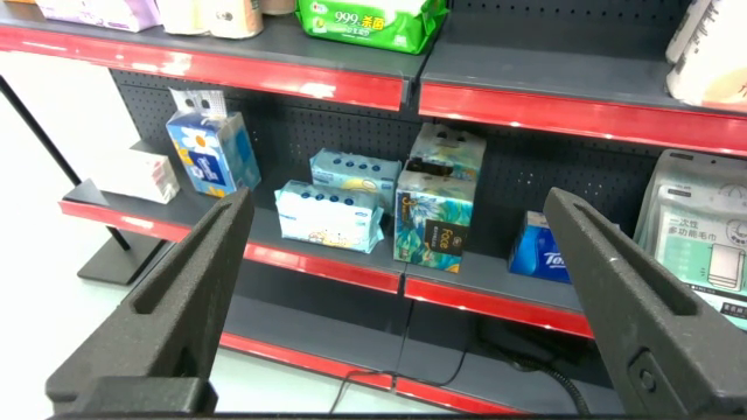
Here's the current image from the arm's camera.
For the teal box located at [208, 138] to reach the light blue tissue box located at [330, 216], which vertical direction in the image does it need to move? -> down
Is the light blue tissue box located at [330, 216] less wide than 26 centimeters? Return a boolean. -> true
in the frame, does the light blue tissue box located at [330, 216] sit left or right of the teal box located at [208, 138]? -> right
